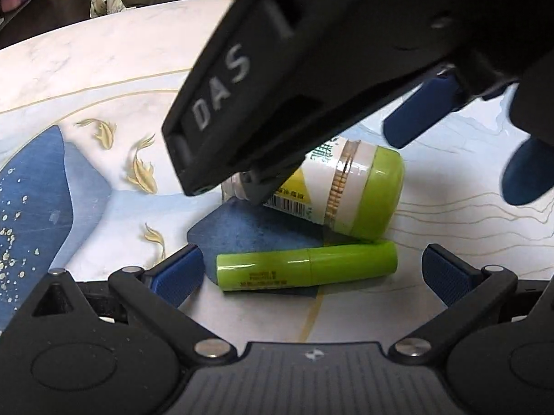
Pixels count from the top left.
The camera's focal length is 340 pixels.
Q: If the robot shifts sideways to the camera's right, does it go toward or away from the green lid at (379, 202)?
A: toward
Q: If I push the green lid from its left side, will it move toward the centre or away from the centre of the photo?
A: away from the centre
